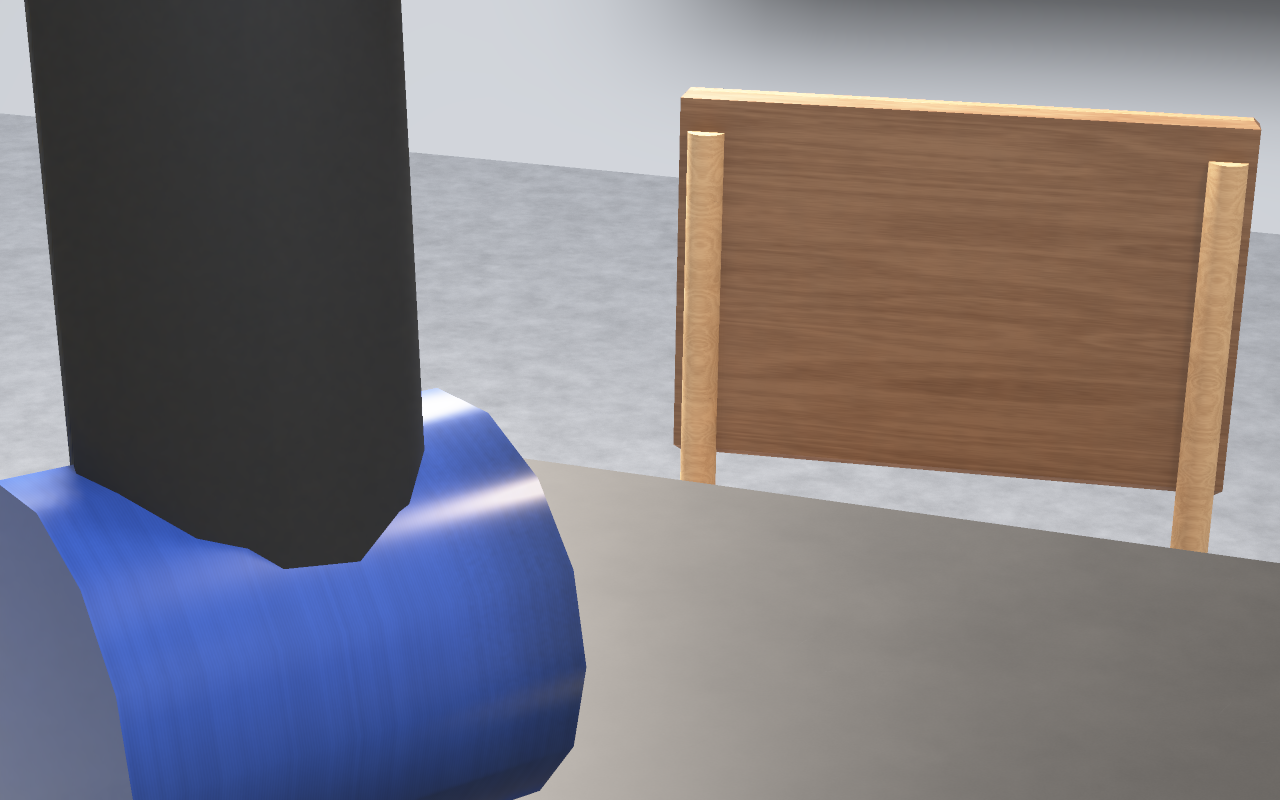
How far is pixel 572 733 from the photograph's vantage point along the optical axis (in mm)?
537

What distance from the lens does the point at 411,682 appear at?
50.0 cm

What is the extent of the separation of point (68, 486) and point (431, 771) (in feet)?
0.34

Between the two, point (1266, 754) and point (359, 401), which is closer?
point (359, 401)

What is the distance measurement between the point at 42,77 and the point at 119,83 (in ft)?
0.08

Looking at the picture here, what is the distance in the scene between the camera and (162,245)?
467 mm

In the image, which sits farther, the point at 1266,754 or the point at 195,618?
the point at 1266,754

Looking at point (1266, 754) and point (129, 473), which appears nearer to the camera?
point (129, 473)

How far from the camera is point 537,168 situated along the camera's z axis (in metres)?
5.13

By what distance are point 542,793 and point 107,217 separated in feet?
1.27

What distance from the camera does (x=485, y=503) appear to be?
520 millimetres

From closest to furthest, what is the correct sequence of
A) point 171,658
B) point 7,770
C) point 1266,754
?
1. point 171,658
2. point 7,770
3. point 1266,754

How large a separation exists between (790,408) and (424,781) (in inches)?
47.97

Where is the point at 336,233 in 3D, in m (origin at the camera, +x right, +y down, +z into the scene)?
(-0.065, -0.036, 0.477)

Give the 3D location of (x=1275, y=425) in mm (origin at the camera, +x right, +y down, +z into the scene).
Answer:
(1007, 40, 3518)

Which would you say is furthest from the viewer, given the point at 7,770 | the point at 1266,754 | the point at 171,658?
the point at 1266,754

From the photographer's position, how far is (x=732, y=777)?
32.21 inches

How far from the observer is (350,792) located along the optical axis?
0.50 metres

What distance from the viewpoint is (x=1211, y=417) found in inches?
64.53

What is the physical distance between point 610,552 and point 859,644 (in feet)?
0.46

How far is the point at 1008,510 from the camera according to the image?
10.363ft

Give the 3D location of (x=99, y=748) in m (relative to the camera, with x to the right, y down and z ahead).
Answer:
(-0.115, 0.074, 0.473)

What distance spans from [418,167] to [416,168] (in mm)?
11
